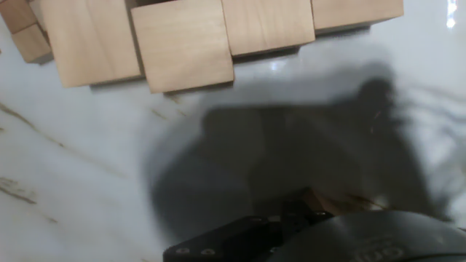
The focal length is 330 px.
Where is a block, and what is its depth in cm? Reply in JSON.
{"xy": [180, 25], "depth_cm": 18.3}
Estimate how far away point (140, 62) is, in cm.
18.8
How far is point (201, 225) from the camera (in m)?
0.258
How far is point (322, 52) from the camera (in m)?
0.233
